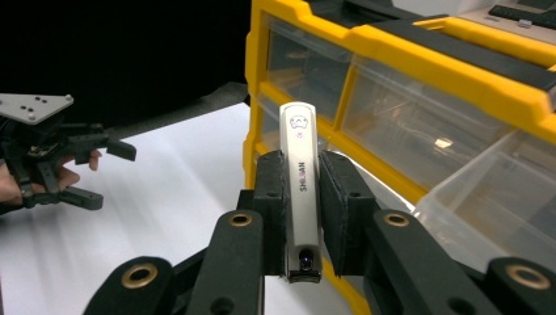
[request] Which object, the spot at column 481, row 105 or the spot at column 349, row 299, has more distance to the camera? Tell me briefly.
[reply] That would be the spot at column 349, row 299.
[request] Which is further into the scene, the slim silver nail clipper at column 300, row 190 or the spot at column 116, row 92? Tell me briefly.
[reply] That's the spot at column 116, row 92.
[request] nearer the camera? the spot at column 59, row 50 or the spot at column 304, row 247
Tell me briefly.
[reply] Should be the spot at column 304, row 247.
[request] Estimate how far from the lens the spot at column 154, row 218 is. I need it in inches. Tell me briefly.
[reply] It's roughly 17.3 inches from the lens.
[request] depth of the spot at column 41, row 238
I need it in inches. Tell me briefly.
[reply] That's 15.6 inches.
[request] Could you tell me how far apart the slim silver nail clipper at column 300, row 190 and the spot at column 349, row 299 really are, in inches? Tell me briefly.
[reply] Looks like 12.6 inches.
